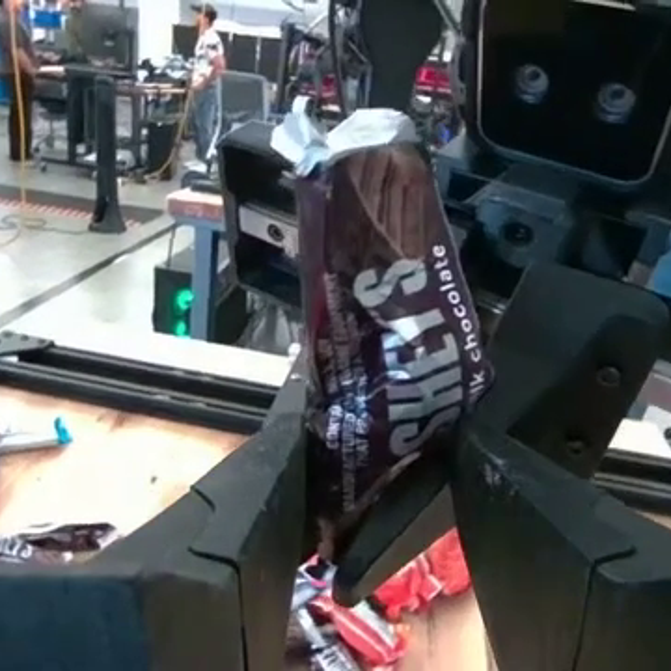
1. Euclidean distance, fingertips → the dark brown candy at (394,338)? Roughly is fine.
The fingertips are 2 cm from the dark brown candy at (394,338).
